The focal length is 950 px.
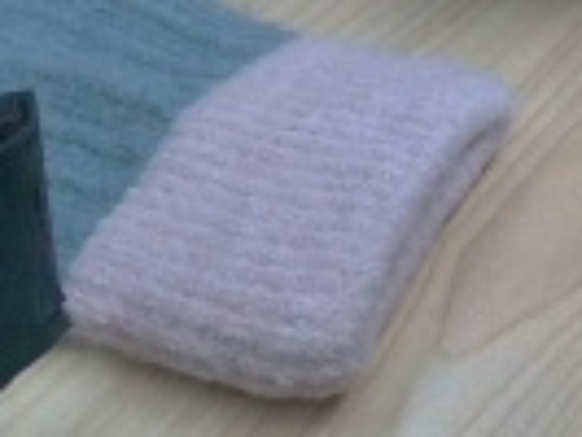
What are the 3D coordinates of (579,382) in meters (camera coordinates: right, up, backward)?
(0.047, -0.027, -0.153)

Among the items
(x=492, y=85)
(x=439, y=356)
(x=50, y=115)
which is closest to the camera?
(x=439, y=356)

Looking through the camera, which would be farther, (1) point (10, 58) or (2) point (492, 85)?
(1) point (10, 58)

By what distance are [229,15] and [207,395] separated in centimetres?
10.7

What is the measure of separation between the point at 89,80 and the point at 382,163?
0.079m

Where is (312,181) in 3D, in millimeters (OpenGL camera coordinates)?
(4, 7, -166)

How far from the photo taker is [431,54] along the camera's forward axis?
0.223 meters

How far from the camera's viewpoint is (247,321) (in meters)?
0.152

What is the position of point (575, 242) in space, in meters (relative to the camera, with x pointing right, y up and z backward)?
(0.053, -0.005, -0.175)

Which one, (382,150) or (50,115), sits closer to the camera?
(382,150)

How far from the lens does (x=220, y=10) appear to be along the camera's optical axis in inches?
9.29

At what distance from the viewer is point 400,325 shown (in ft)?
0.543

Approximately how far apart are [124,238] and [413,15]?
10.5cm

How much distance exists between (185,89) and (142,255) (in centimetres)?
5.7

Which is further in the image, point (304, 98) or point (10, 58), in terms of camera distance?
point (10, 58)

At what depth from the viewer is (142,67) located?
217 millimetres

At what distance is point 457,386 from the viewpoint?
0.155 meters

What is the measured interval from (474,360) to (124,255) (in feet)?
0.198

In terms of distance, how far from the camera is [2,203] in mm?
86

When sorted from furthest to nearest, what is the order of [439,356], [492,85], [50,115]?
[50,115]
[492,85]
[439,356]

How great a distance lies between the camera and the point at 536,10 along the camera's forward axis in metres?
0.233

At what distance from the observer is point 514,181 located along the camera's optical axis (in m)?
0.189
